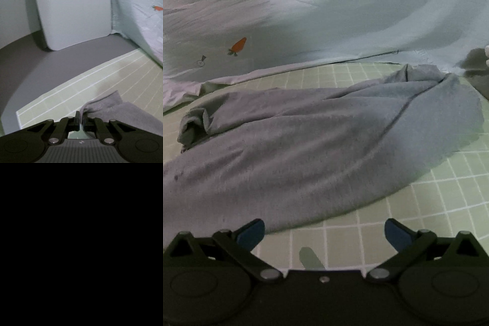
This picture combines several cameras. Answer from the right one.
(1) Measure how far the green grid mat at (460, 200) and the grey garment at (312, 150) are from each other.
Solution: Approximately 0.217 metres
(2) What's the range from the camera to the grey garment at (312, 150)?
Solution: Approximately 0.260 metres
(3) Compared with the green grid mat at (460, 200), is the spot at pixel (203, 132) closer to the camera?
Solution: No
